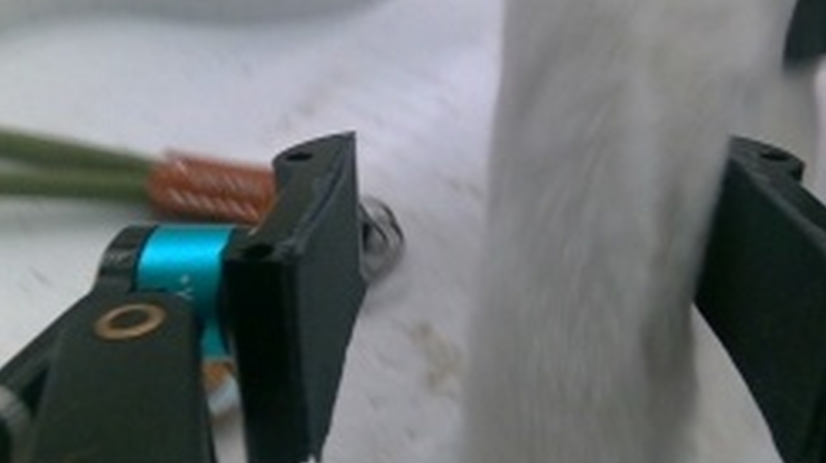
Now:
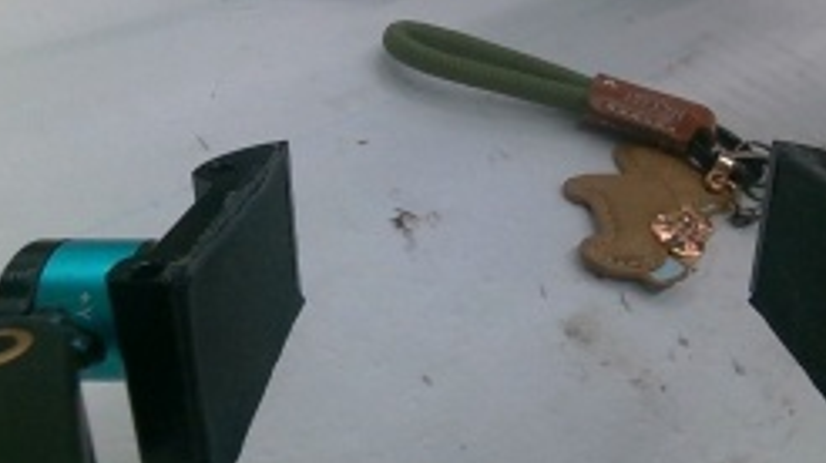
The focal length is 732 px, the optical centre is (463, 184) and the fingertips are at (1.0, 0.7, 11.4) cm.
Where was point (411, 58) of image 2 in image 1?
out of view
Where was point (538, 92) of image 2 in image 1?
[98, 189]
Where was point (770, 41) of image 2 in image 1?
[413, 70]
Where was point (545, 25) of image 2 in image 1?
[138, 93]
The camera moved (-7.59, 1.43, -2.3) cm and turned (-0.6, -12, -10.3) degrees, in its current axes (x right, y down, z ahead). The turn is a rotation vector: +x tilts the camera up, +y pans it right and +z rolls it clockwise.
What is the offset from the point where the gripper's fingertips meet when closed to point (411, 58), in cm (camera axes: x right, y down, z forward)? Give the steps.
Same point in image 1: out of view, so can't triangulate
Estimated depth ≈ 22.0 cm
Right of the camera = (x - centre x) * depth / focal length = (411 - 463) * 22.0 / 732 = -1.6 cm
Down from the camera = (y - centre y) * depth / focal length = (58 - 184) * 22.0 / 732 = -3.8 cm
Offset = (right, down, depth) - fingertips = (-1.6, -3.8, 22.0) - (1.0, 0.7, 11.4) = (-2.6, -4.5, 10.6) cm
Between the fingers? no
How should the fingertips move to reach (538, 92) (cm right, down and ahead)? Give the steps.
Same point in image 1: (98, 189)
Lens distortion: small
Without the rotation = (98, 189) rotated by (0.6, 12, 10.3) degrees = (278, 134)
Shift in x = 278 - 538 = -260 px
Pixels from centre = 278 - 463 = -185 px
Depth = (focal length * move right - pixels from centre * move ahead) / shift = (732 * (-7.59) - (-185) * (-2.3)) / (-260) = (-5555.88 - 425.5) / (-260) = -5981.38 / (-260) = 23.0 cm
Right of the camera = (x - centre x) * depth / focal length = (538 - 463) * 23.0 / 732 = 2.4 cm
Down from the camera = (y - centre y) * depth / focal length = (92 - 184) * 23.0 / 732 = -2.9 cm
Offset = (right, down, depth) - fingertips = (2.4, -2.9, 23.0) - (1.0, 0.7, 11.4) = (1.4, -3.6, 11.6) cm
Between the fingers? no
